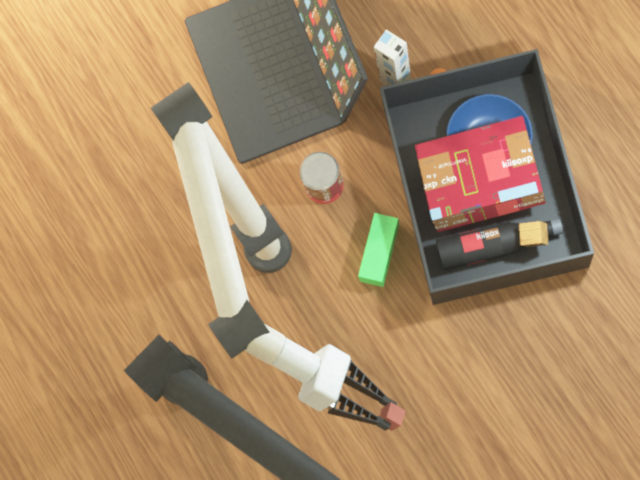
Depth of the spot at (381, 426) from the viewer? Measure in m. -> around 2.52 m
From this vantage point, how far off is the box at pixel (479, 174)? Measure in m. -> around 2.85 m
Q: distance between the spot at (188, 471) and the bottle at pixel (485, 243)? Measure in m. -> around 0.69 m
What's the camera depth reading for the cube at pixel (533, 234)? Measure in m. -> around 2.84 m
